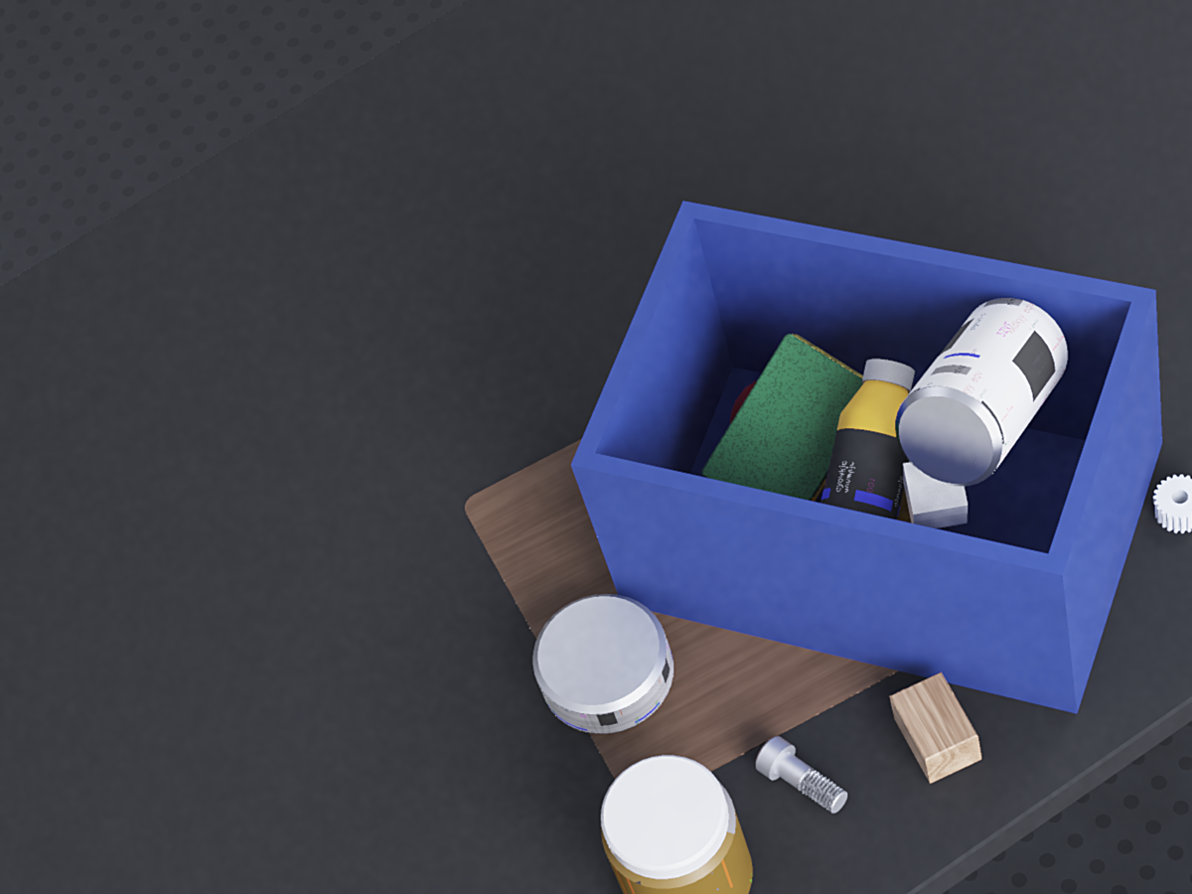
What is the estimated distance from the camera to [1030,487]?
1.851 metres

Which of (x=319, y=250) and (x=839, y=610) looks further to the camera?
(x=319, y=250)

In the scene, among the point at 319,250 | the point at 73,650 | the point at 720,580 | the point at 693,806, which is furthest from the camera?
the point at 319,250

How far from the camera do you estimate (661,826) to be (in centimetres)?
166.9

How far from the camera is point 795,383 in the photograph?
179.7cm

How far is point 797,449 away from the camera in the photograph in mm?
1798

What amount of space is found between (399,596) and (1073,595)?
465mm

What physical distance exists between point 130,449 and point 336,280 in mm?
188

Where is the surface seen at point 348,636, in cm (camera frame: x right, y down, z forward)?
(-16.2, 12.3, 189.1)

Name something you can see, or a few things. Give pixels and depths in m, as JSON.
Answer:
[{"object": "can", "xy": [981, 391], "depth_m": 1.662}]

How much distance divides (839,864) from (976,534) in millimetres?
238

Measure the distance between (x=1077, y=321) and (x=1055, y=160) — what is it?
270 millimetres

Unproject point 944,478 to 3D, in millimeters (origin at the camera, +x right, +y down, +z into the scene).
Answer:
(202, 18, 1687)

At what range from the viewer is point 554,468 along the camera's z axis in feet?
6.332

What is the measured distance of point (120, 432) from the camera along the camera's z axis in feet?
6.609

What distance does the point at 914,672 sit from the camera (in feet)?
5.894

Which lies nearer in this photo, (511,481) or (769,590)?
(769,590)

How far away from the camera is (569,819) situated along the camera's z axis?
1.790m
